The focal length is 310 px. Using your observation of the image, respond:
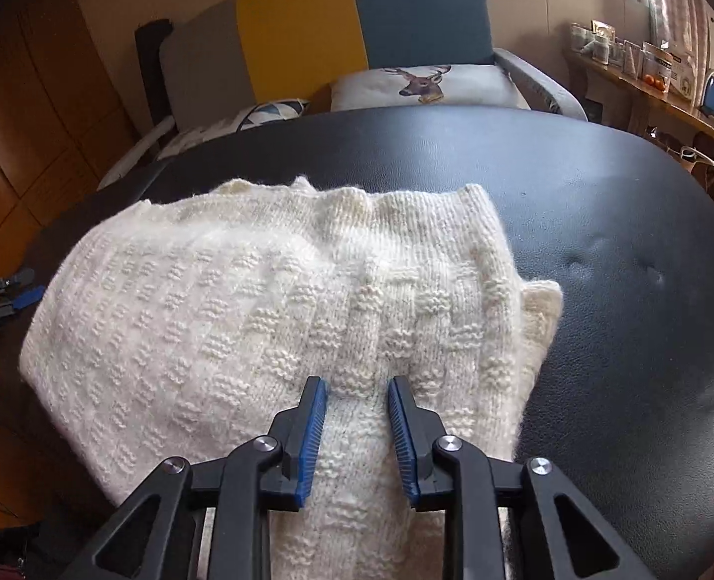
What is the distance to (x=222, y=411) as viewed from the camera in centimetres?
11.2

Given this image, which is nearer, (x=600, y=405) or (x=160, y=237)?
(x=600, y=405)

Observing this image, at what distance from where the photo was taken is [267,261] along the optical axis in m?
0.17

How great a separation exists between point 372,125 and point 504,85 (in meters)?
0.51

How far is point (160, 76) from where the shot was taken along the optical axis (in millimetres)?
782

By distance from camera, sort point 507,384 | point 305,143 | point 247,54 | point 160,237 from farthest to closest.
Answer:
point 247,54 > point 305,143 > point 160,237 > point 507,384

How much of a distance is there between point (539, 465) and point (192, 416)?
0.435 ft

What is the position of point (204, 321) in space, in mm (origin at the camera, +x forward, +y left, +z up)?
(142, 77, -15)

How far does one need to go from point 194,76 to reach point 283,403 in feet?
3.83

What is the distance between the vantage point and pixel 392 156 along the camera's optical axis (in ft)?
0.94

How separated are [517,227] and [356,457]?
190 millimetres

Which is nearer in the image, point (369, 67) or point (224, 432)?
point (224, 432)

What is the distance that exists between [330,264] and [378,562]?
0.14 meters

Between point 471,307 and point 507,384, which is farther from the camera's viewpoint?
point 471,307

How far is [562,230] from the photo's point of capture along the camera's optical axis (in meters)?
0.19

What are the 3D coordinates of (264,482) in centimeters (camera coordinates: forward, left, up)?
(6.3, 2.3, -4.7)

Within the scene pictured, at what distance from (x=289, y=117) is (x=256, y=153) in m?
0.50

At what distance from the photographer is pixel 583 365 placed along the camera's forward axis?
13.4 centimetres

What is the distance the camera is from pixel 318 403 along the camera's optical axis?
3.87 inches

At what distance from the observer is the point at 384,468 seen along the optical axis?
0.09 meters

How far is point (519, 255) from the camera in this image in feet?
0.61

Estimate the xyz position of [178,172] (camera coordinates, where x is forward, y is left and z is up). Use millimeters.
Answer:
(404, 283, 191)

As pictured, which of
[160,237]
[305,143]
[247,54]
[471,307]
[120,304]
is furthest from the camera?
[247,54]
